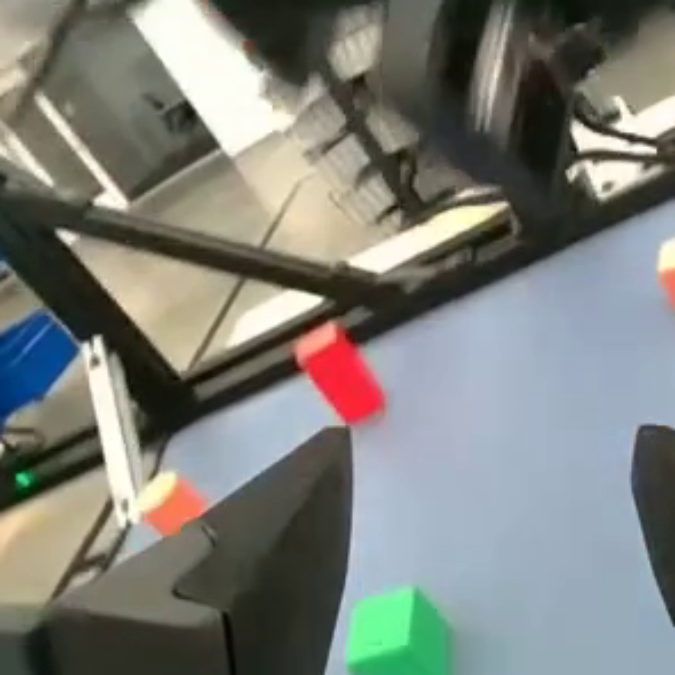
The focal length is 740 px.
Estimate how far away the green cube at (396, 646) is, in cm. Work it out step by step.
True size ~ 4.3 cm
Edge pixels: (346, 646), (451, 646)
Size in pixels = 451 - 346 = 105 px
Distance = focal length * true size / size in pixels = 740 * 4.3 / 105 = 30.3 cm
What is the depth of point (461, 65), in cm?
14.9
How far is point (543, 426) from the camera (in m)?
0.383
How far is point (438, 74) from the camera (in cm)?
14.6
